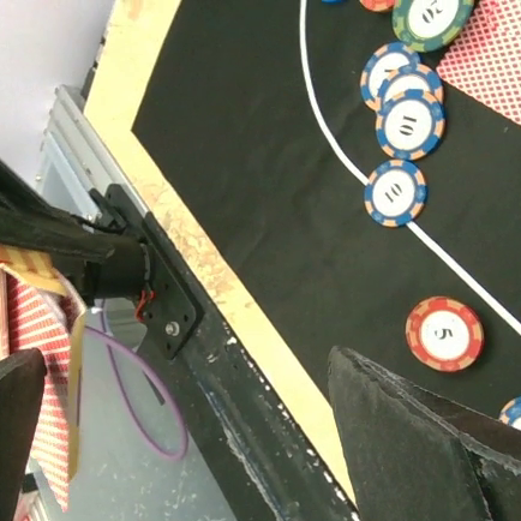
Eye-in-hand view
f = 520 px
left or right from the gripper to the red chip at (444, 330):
right
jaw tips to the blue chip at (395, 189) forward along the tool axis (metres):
0.178
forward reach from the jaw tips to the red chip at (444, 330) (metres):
0.098
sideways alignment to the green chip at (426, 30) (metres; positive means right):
0.130
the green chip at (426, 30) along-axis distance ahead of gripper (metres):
0.208
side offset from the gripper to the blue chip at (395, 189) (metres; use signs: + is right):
0.128
